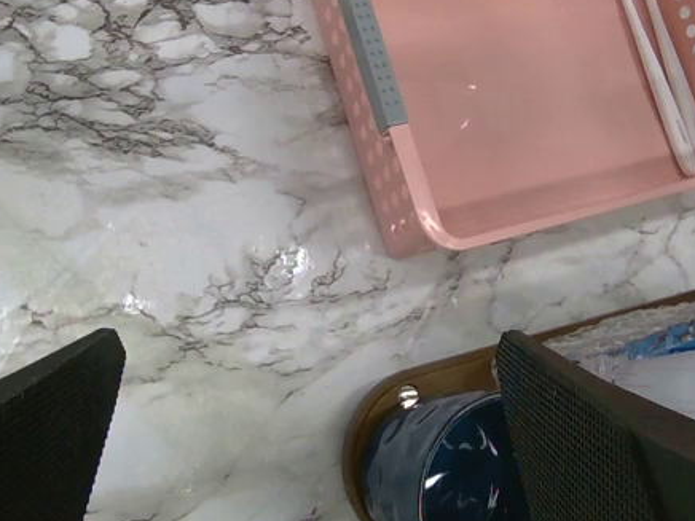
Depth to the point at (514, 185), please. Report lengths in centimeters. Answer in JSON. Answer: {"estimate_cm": 40.7}
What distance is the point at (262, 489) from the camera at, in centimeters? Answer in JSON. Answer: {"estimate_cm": 32.9}
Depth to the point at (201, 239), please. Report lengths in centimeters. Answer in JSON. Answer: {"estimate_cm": 34.2}
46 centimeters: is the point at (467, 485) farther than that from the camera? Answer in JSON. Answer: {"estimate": false}
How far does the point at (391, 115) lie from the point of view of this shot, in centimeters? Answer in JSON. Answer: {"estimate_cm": 29.5}
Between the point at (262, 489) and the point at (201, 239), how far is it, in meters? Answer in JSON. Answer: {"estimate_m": 0.138}
